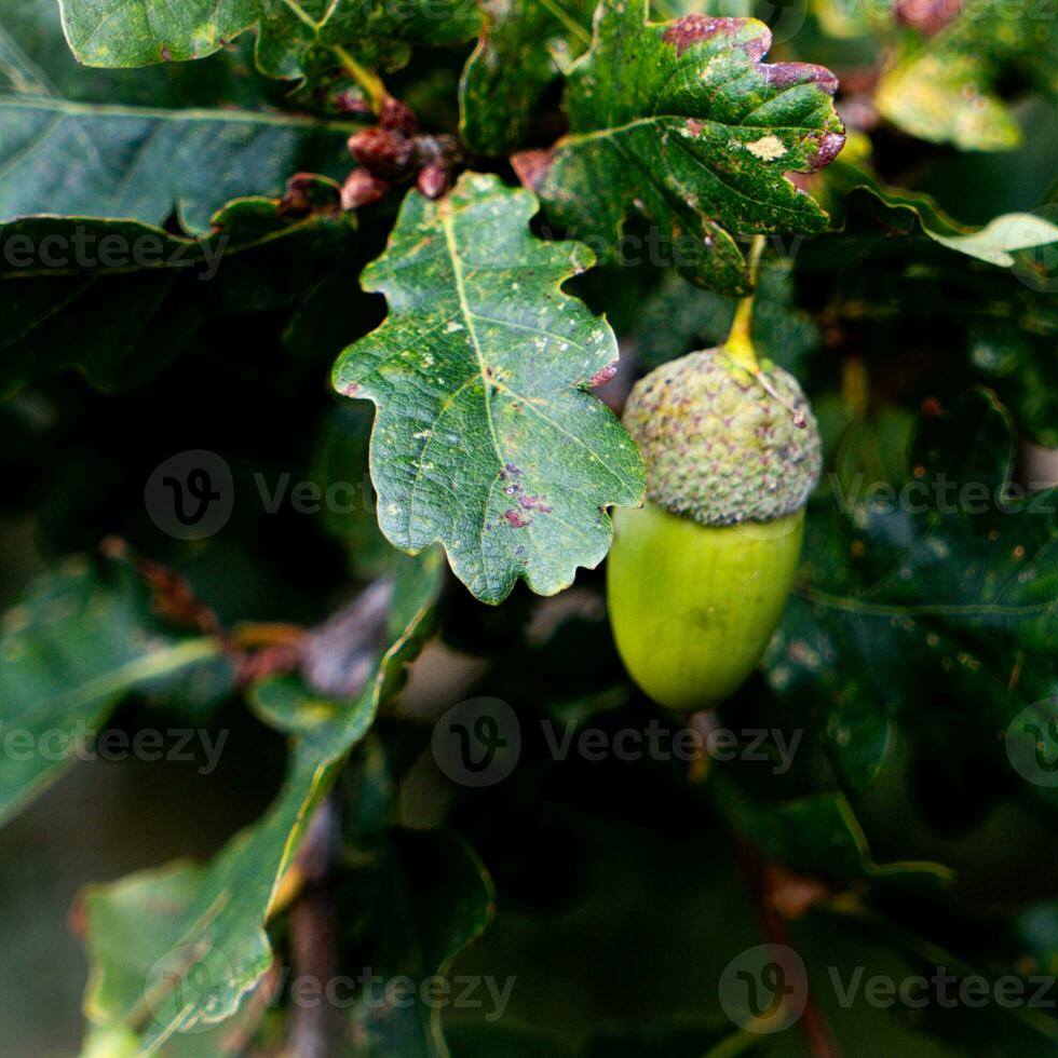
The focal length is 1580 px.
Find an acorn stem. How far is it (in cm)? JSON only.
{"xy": [747, 319], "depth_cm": 14.1}
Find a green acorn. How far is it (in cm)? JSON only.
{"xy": [711, 521], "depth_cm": 13.4}
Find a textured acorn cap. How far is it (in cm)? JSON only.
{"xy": [724, 441], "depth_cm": 13.3}
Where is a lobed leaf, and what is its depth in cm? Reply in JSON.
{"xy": [491, 395], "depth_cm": 12.0}
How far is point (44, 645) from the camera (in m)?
0.206
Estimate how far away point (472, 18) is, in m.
0.136
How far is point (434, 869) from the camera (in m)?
0.168
